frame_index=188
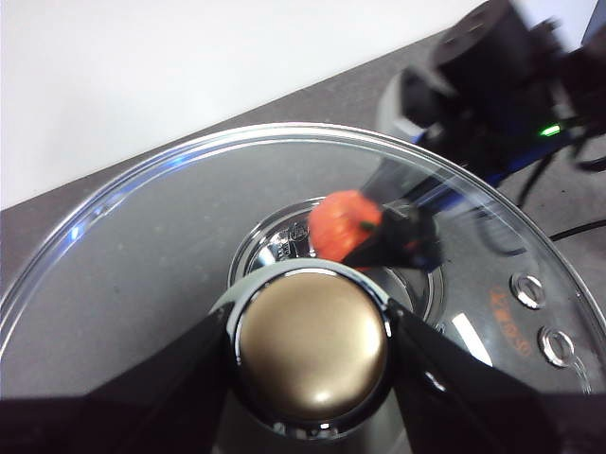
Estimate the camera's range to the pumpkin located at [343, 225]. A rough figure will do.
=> 23 cm
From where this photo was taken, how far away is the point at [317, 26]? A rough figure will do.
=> 87 cm
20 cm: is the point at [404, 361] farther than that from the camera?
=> No
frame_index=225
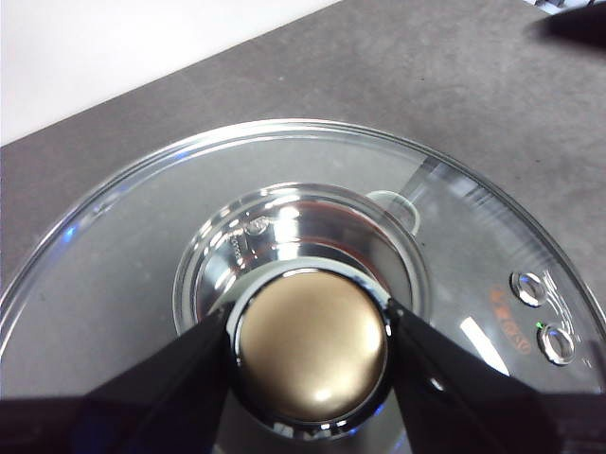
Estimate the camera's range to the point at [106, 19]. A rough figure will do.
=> 64 cm
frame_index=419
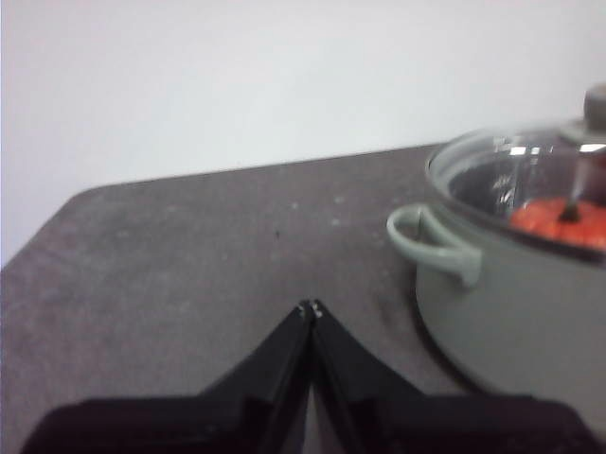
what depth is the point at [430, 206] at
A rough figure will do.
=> 29 cm
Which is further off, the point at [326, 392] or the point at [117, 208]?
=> The point at [117, 208]
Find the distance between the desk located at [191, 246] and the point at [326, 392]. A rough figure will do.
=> 47 cm
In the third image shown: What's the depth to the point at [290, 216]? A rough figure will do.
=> 59 cm
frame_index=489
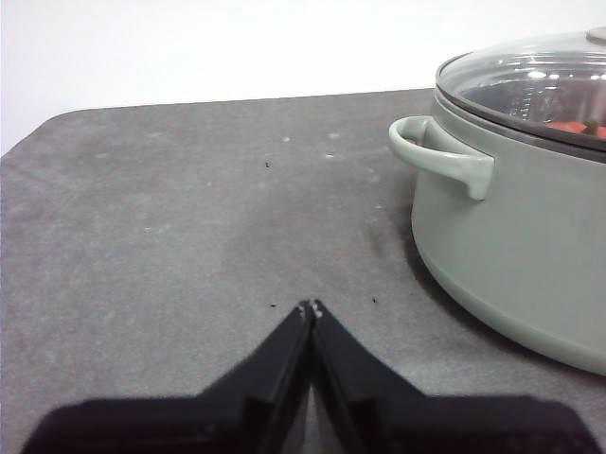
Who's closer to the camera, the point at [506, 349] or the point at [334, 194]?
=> The point at [506, 349]
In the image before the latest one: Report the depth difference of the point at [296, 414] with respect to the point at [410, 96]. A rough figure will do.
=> -67 cm
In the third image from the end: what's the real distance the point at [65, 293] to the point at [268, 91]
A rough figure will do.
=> 67 cm
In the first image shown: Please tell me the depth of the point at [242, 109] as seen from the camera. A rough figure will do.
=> 90 cm
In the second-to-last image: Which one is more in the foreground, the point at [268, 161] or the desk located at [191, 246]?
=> The desk located at [191, 246]
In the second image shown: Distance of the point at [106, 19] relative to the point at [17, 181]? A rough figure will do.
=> 28 cm
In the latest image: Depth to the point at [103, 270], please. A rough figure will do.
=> 35 cm
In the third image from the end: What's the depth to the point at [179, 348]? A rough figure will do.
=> 10 cm
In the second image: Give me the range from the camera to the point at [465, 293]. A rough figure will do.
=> 19 cm
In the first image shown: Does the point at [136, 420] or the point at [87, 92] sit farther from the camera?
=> The point at [87, 92]
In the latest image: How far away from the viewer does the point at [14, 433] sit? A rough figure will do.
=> 23 cm
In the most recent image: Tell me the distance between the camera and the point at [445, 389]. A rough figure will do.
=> 25 cm
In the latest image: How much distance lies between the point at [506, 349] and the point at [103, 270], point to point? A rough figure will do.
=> 30 cm
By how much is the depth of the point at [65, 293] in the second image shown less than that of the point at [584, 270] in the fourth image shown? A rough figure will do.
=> 3 cm
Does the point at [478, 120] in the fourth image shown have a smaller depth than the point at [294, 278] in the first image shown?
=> No
